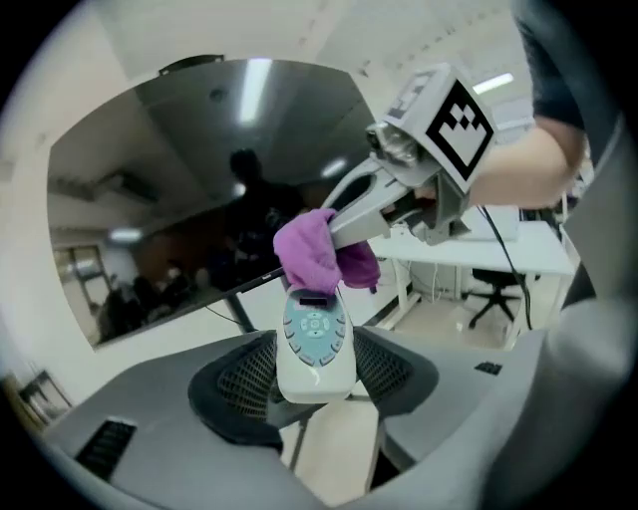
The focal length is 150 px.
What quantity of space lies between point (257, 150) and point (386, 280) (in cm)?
136.6

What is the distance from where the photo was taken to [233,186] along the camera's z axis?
315 millimetres

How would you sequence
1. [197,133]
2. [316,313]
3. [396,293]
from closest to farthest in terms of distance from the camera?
[316,313] → [197,133] → [396,293]

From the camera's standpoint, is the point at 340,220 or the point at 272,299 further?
the point at 272,299

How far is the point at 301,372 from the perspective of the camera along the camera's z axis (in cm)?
7.4

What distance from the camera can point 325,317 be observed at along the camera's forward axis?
95 mm

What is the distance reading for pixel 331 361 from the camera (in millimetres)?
78

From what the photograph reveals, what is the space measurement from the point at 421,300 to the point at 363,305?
0.63 metres

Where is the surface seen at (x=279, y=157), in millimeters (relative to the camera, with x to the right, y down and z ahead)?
(-103, -256, 356)

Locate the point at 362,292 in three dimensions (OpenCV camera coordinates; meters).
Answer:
(0.379, 0.336, 1.238)

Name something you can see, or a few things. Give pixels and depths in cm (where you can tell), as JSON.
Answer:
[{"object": "white remote control", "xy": [315, 343], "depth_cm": 8.3}, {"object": "cloth", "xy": [317, 252]}]

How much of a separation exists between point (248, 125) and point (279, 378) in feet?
1.66

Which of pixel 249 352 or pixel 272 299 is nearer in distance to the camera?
pixel 249 352

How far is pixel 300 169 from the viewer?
0.39m

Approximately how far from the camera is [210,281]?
0.31 m

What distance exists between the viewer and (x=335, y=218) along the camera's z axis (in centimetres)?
14.3

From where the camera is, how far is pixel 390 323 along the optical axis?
119.4cm

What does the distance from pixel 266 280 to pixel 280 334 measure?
293 millimetres
